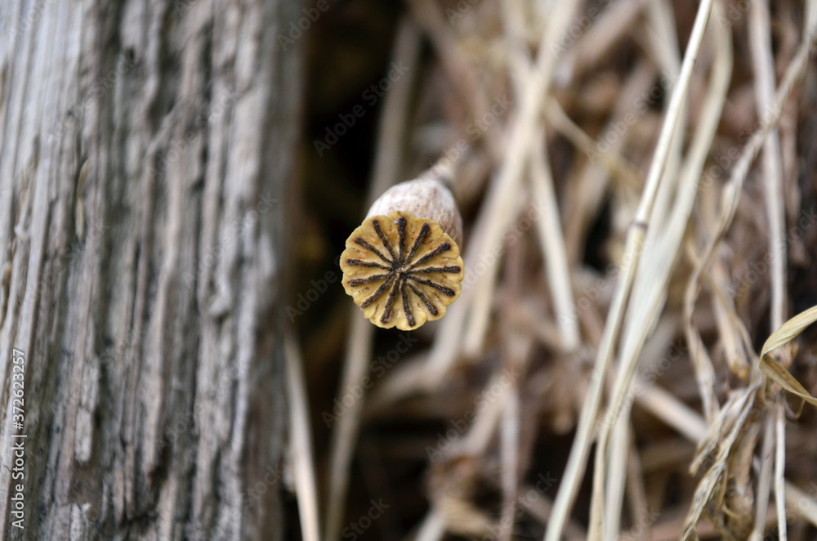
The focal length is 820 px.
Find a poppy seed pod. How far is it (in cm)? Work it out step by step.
Pixel: (406, 254)
Edge pixels: (385, 328), (434, 169)
Size in the image = √((434 − 385)² + (328 − 169)²) = 166 px
Actual size ≈ 1.6 cm
Distance from the camera = focal length × actual size / size in the image = 820 × 1.6 / 166 = 7.9 cm
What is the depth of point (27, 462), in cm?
8.9
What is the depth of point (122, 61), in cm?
10.3
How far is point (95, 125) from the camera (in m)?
0.099
